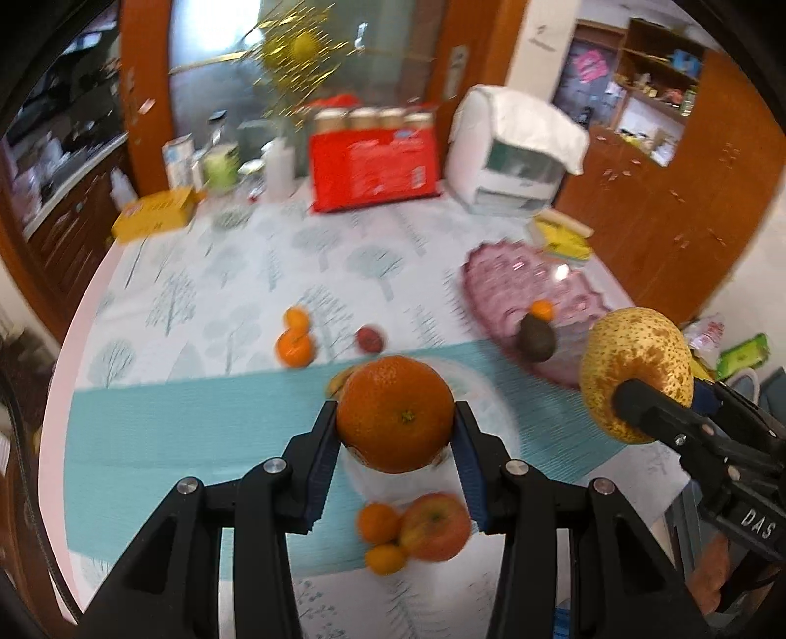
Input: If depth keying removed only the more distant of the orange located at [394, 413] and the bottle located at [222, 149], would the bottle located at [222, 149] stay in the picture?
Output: No.
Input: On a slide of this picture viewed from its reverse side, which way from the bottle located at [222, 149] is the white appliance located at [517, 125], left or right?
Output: Left.
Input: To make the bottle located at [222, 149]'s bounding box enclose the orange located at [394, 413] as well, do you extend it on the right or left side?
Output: Right.
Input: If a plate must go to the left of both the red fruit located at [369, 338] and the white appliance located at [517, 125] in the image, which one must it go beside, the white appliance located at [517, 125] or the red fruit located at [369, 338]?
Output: The red fruit.
